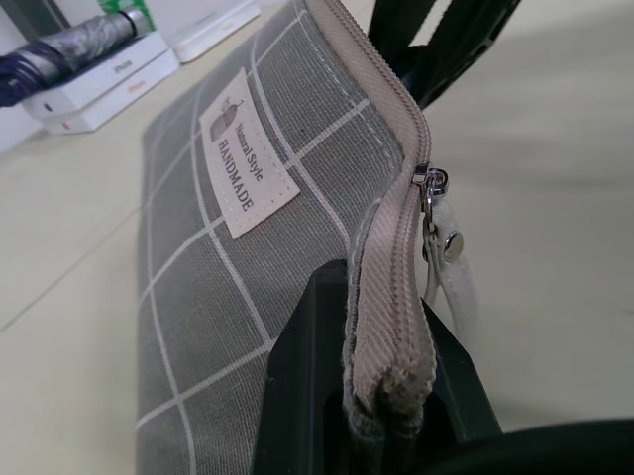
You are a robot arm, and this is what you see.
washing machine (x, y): not visible
further back: the surface at column 97, row 243 or the surface at column 332, row 44: surface at column 97, row 243
depth order the surface at column 207, row 43 vs the surface at column 267, row 57 - farther: surface at column 207, row 43
zipper teeth (x, y): column 426, row 137
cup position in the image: no cup visible
